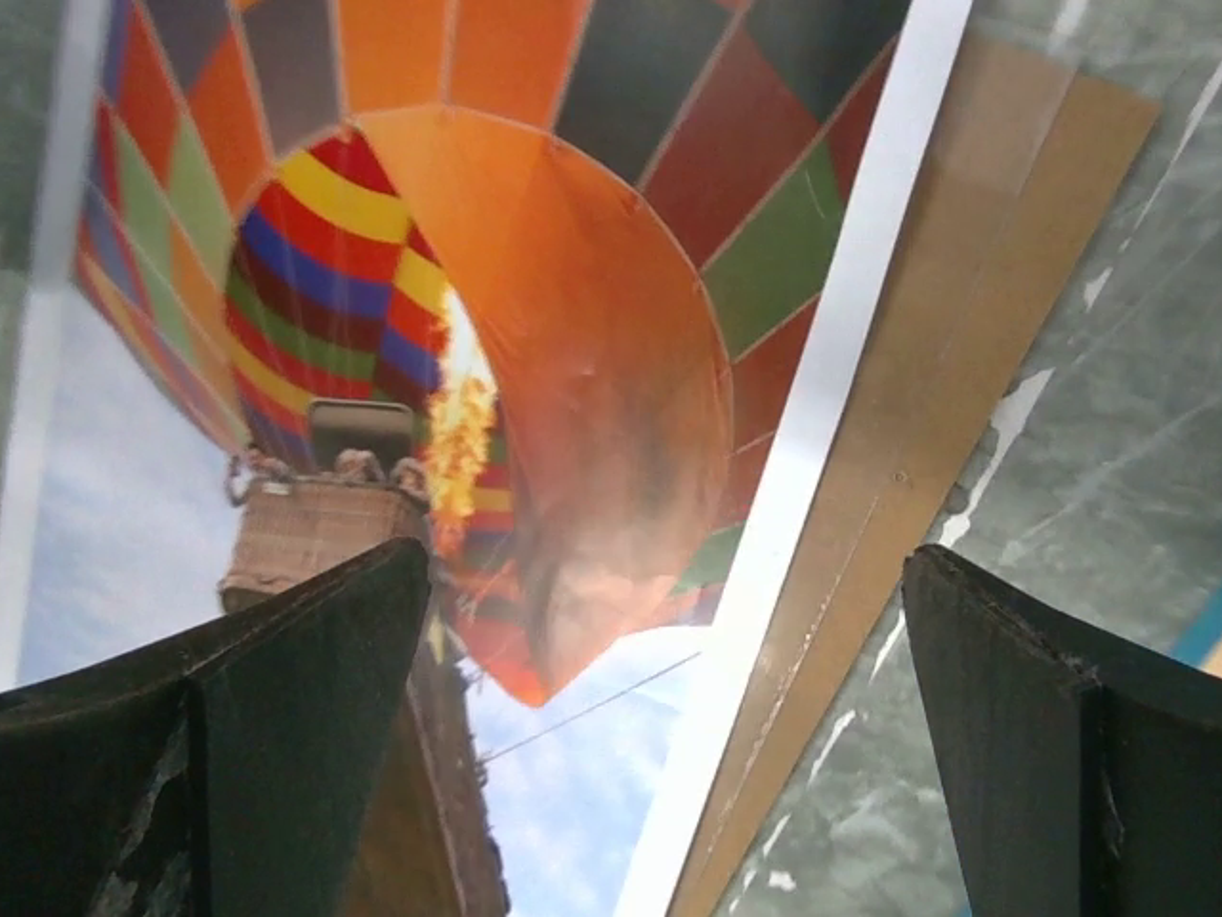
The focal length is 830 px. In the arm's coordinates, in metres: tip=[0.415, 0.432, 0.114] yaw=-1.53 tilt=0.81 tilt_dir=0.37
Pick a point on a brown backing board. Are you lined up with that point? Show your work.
Brown backing board: at (1022, 180)
Where the gripper would land if it went straight down: (785, 484)
Error right in the image ≈ 0.061 m
Error up in the image ≈ 0.083 m
Image right, in the arm's axes = (cos(yaw), sin(yaw)) = (cos(-1.53), sin(-1.53)) = (0.041, -0.999)
Image up, in the arm's axes = (-sin(yaw), cos(yaw)) = (0.999, 0.041)
Move = error right × image right + error up × image up = 0.061 × (0.041, -0.999) + 0.083 × (0.999, 0.041) = (0.085, -0.058) m
New position = tip + move = (0.415, 0.432) + (0.085, -0.058) = (0.500, 0.374) m
Length of the move = √(0.085² + (-0.058)²) = 0.103 m
Lined up (within 0.02 m)? 0.103 ≥ 0.02, so no
